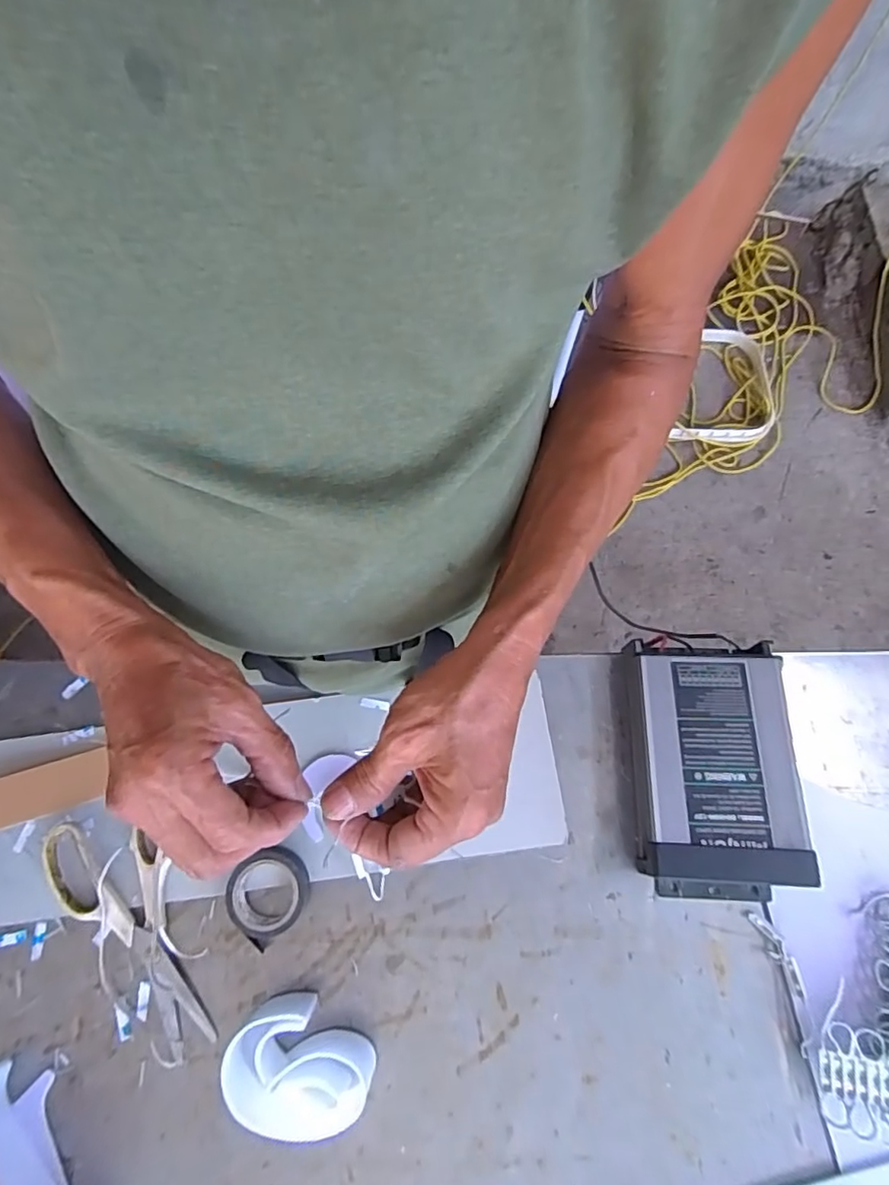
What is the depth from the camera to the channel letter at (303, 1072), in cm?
38.5
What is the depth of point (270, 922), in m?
0.421
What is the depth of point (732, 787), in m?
0.421
